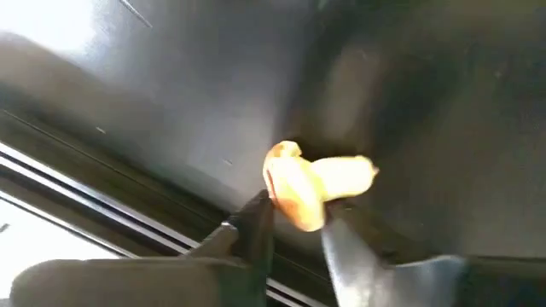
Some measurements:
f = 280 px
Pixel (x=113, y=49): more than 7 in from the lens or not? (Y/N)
N
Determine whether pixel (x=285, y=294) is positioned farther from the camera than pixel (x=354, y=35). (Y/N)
Y
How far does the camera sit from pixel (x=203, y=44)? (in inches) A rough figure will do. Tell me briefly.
About 3 in.
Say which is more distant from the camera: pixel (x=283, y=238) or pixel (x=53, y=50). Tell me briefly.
Probably pixel (x=283, y=238).
